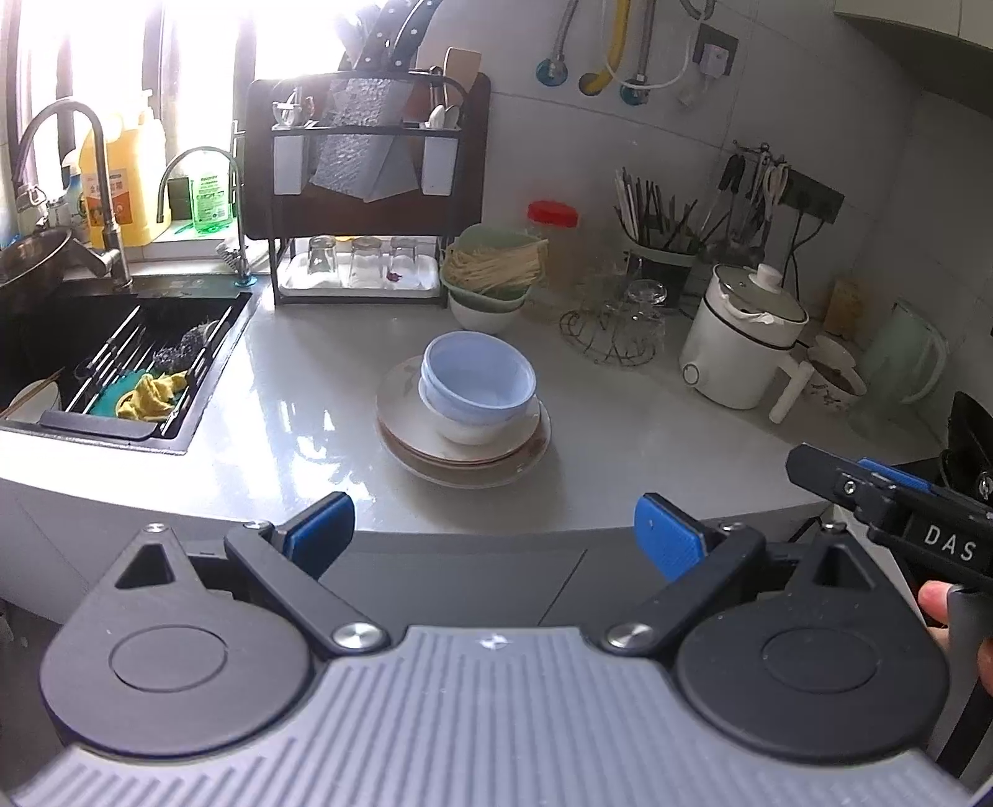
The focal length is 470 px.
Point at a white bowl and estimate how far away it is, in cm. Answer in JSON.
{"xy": [491, 320], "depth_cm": 66.6}
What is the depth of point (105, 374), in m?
0.575
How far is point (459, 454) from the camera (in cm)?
46.5
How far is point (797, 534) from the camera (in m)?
0.609
